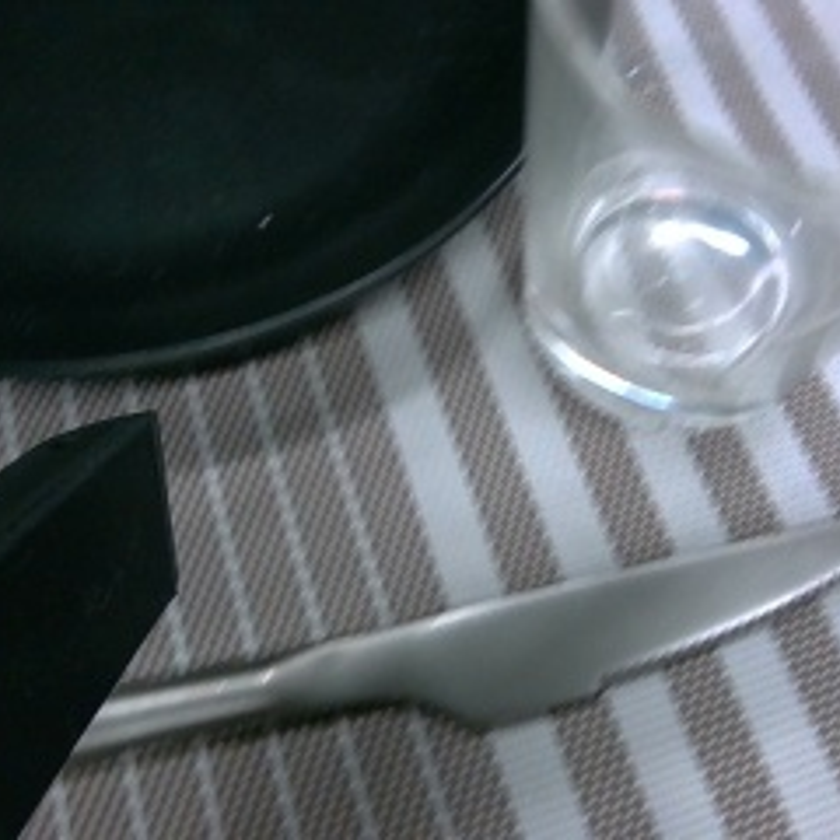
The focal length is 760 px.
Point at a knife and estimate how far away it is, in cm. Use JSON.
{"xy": [516, 656], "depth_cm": 13.8}
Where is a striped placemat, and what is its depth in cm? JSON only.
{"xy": [404, 484], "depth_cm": 15.4}
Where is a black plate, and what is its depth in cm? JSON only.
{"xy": [57, 187], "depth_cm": 16.9}
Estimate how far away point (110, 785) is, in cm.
13.5
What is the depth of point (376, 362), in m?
0.16
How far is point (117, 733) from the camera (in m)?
0.13
